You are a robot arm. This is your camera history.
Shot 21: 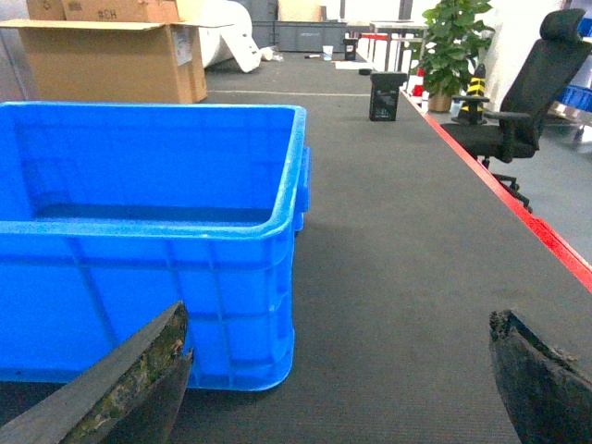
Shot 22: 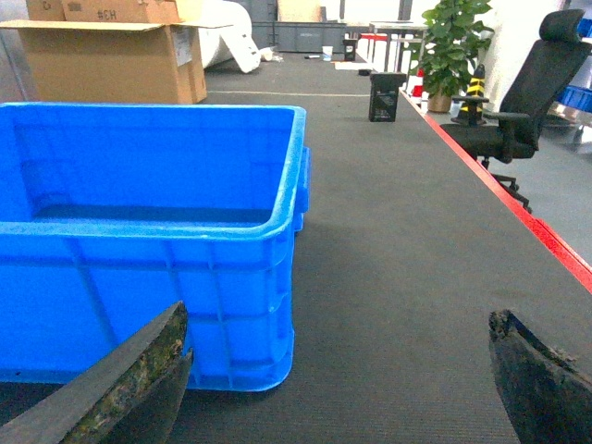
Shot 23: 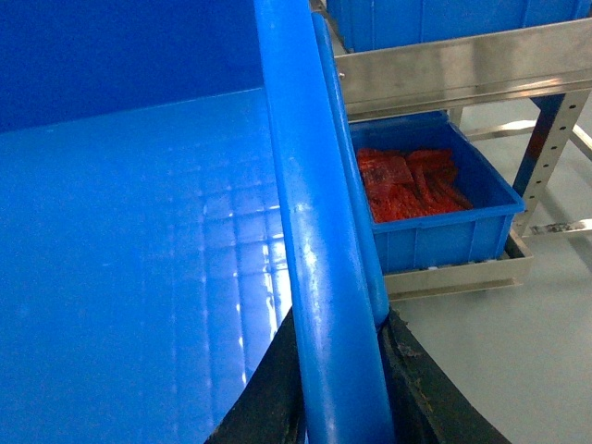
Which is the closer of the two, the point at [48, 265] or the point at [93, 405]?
point at [93, 405]
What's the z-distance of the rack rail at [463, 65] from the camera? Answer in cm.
53.5
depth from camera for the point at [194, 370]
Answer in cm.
22.5
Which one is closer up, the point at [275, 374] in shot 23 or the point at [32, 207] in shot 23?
point at [275, 374] in shot 23
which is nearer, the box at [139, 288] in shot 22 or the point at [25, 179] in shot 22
box at [139, 288] in shot 22
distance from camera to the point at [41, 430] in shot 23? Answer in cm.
21.7
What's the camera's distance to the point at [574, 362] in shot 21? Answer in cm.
8.2
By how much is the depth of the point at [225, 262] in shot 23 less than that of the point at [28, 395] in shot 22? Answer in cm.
6.6
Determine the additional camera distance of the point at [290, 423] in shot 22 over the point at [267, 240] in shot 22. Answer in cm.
6.3
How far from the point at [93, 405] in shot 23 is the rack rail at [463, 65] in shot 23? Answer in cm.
58.8
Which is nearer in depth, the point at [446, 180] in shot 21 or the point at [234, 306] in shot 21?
point at [234, 306] in shot 21
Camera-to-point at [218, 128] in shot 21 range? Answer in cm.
50.7
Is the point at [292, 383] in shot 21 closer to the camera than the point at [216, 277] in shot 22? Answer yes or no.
no
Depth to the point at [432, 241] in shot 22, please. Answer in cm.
54.2
